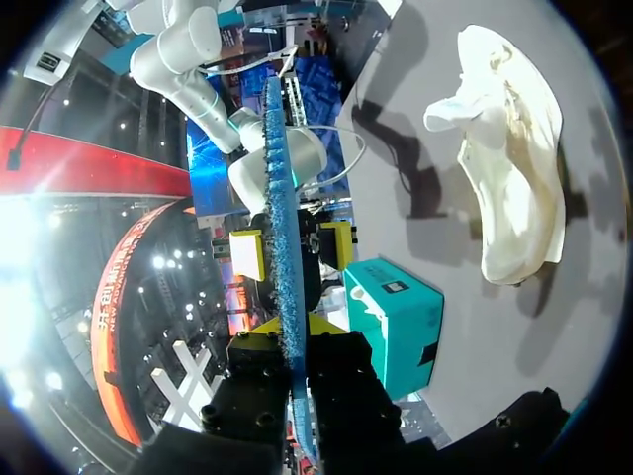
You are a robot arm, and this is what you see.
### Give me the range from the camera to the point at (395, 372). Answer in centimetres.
About 37.0 cm from the camera.

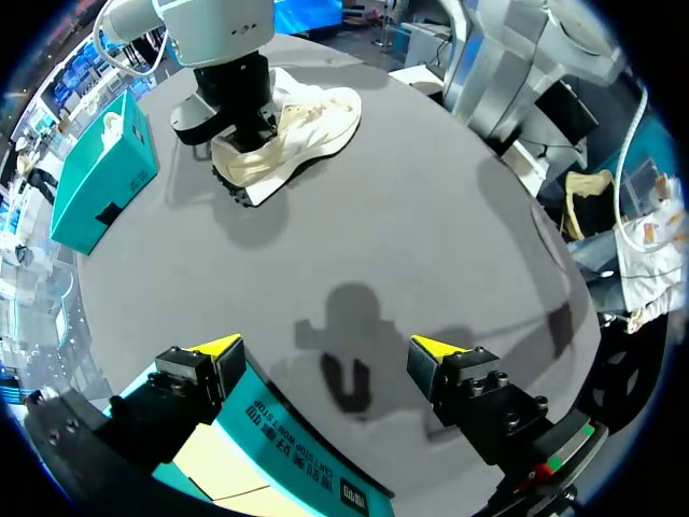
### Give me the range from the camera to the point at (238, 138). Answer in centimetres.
About 26.4 cm from the camera.

